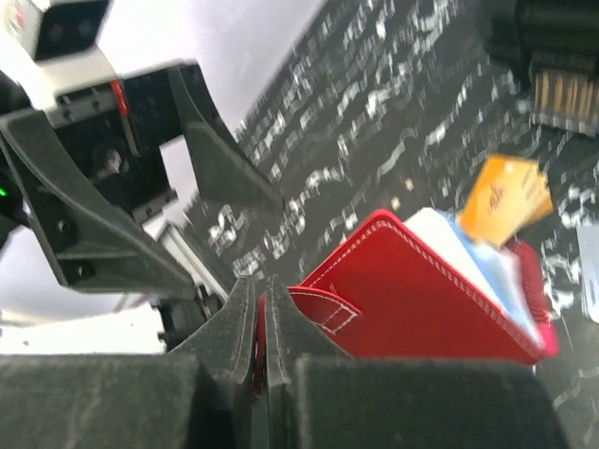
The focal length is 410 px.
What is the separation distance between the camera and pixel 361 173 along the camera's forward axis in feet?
2.006

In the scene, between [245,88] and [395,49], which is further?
[245,88]

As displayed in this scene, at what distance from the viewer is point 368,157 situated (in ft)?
2.012

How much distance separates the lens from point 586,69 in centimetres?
38.7

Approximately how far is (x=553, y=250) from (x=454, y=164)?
152mm

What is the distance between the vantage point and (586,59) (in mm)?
381

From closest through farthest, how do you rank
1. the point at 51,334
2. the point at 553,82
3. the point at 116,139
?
the point at 116,139 < the point at 553,82 < the point at 51,334

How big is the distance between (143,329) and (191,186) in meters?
0.391

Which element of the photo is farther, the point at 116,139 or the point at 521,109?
the point at 521,109

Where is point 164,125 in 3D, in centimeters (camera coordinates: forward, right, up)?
(27.2, -9.2, 6.7)

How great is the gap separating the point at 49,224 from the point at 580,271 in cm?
46.1

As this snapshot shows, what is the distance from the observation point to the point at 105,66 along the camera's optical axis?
0.782ft

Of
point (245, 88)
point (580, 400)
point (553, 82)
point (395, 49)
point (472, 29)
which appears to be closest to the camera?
point (580, 400)

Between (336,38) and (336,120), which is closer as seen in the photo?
(336,120)

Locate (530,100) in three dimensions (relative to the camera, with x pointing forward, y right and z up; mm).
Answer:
(507, 272, 147)

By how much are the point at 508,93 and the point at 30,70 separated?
1.693 feet

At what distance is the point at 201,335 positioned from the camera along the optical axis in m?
0.088

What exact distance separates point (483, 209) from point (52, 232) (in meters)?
0.440

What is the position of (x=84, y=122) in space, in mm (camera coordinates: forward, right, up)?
(227, -124, 59)

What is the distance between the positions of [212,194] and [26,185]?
0.418 feet

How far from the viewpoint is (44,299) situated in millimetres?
738

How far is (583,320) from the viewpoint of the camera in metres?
0.407

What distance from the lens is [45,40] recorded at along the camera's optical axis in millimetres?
205
